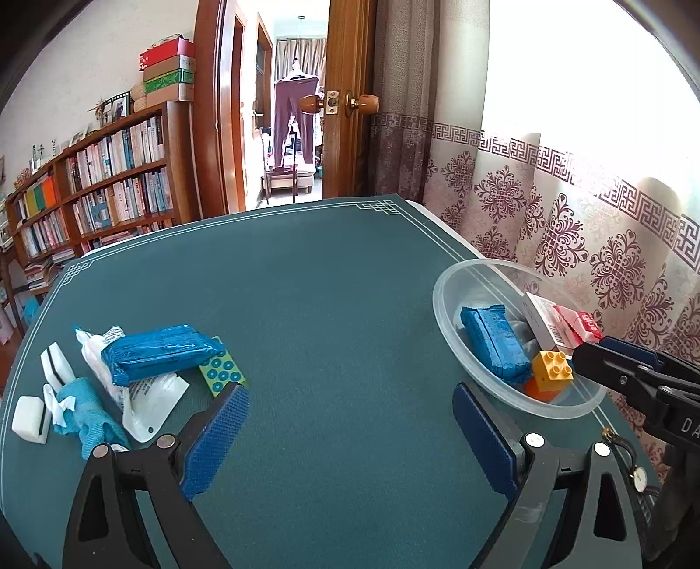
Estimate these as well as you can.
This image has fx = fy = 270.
[request] Check whether the surface at (161, 135) lies at a greater depth than the surface at (559, 326).
A: No
B: Yes
[reply] B
[request] What's the distance to the surface at (359, 479) from the camera position?
A: 55.8 cm
B: 15.5 cm
C: 29.4 cm
[reply] B
[request] Quick one: depth of the surface at (213, 371)?
A: 88.0 cm
B: 41.5 cm
C: 9.2 cm
D: 19.6 cm
[reply] D
[request] Of the surface at (428, 314) and the surface at (216, 416), which has the smaller depth?
A: the surface at (216, 416)
B: the surface at (428, 314)
[reply] A
[request] i need the depth for the surface at (451, 487)
A: 14.9 cm
B: 8.2 cm
C: 4.5 cm
[reply] A
[request] Estimate how far the surface at (216, 416) lies from the surface at (451, 487) in the physical scene.
A: 16.1 cm
B: 7.9 cm
[reply] A
[request] Distance of the surface at (359, 479) relative to the surface at (559, 326)?
A: 25.5 cm
B: 51.3 cm
[reply] A
